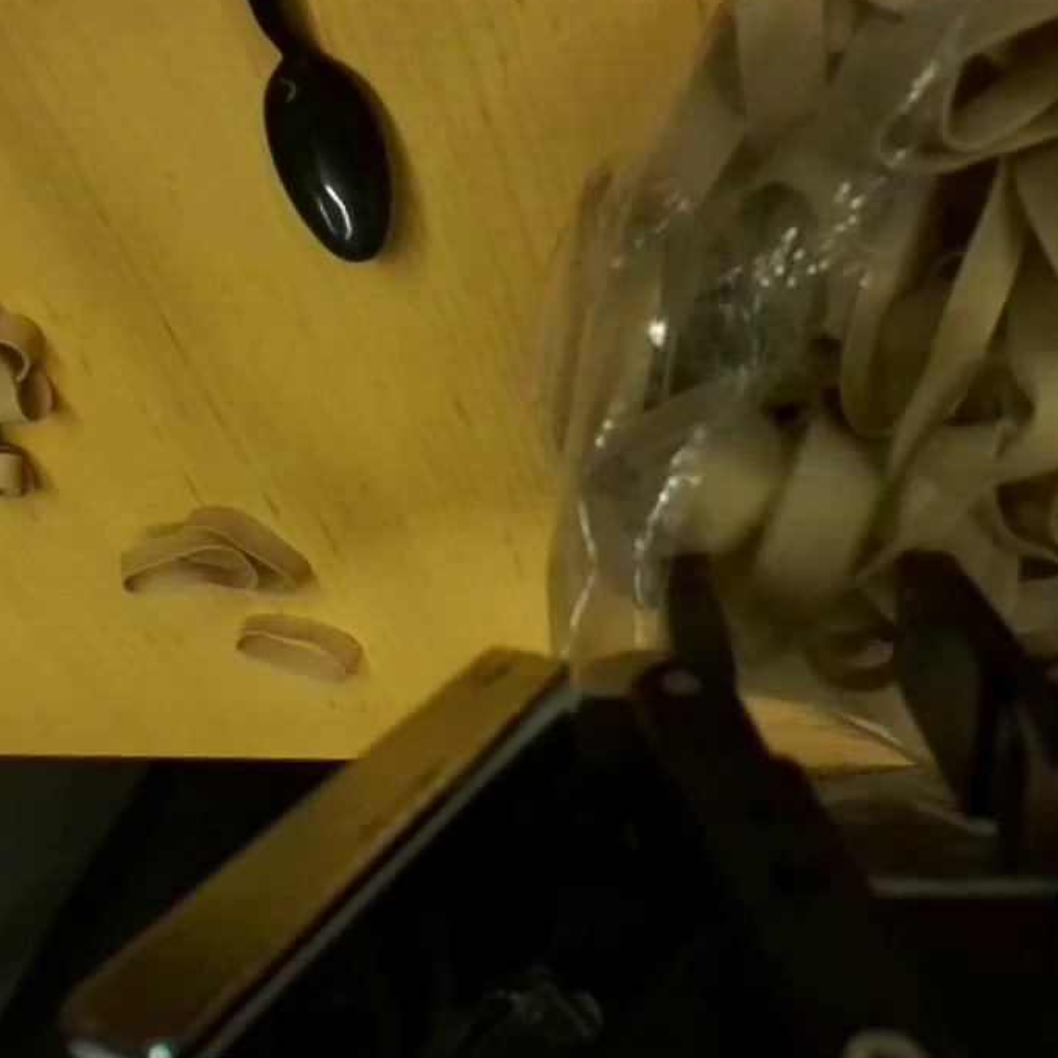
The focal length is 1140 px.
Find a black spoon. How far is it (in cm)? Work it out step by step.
Pixel: (325, 137)
Endpoints: (263, 115), (362, 90)
Apparent size = √((362 - 263)² + (115 - 90)²) = 102 px
Actual size ≈ 3.0 cm
Depth = focal length · actual size / apparent size = 1140 · 3.0 / 102 = 33.5 cm
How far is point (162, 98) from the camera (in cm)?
33.9
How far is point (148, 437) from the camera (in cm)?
43.7
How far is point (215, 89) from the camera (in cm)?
33.4
